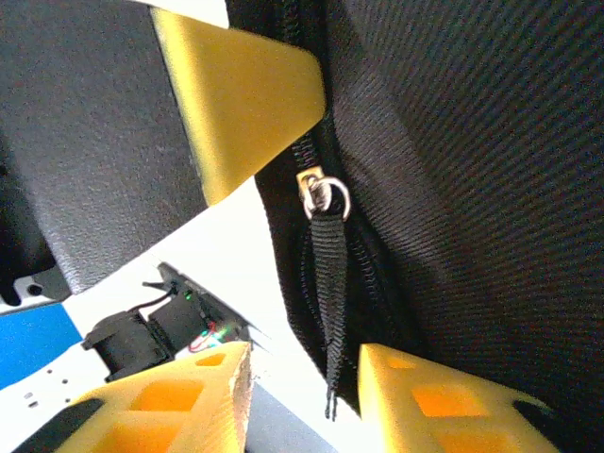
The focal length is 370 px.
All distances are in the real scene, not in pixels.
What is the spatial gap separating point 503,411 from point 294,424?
1.510 ft

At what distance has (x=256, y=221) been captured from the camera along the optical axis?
310 millimetres

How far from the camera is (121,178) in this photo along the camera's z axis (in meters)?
0.068

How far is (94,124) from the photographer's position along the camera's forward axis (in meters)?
0.064

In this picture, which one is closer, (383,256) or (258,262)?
(383,256)

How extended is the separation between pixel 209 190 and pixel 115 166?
1.7cm

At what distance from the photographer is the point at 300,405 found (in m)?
0.433

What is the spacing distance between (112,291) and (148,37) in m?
0.760

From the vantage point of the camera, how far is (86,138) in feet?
0.211

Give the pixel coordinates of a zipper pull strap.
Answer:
(330, 284)

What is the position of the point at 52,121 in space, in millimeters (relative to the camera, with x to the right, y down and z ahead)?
(-42, -18, 62)

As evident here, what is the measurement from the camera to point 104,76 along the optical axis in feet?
0.203

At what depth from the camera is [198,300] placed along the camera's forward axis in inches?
19.07

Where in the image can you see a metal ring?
[327, 197]

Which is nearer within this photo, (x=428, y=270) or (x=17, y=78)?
(x=17, y=78)

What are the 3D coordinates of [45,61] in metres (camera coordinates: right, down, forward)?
(-0.041, -0.027, 0.059)

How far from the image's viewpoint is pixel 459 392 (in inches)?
2.67

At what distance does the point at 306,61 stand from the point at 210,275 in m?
0.383
